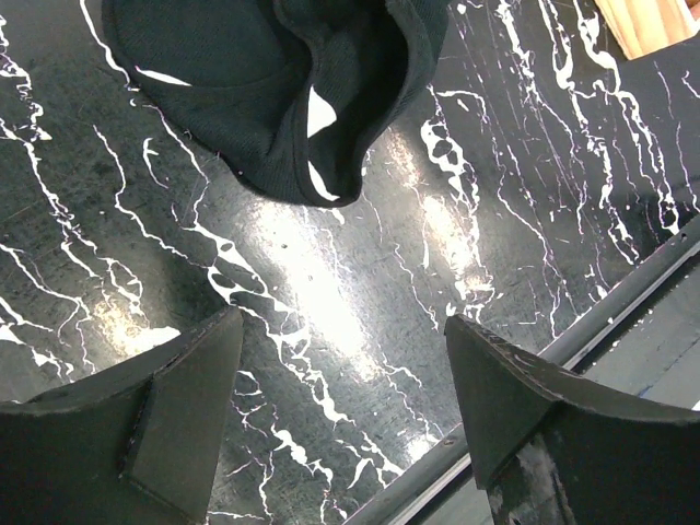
1. Judging from the image, how far is the underwear seen at (286, 91) from the surface at (491, 380)? Roughly is fine.
8 in
2. How far does the camera sit from the underwear seen at (286, 91)? Roughly is fine.
10 in
3. Camera distance of the surface at (375, 236)? Roughly is fine.
11 in
4. Please estimate how far the surface at (375, 236) lies from the surface at (403, 125). Roughly is fine.
3 in
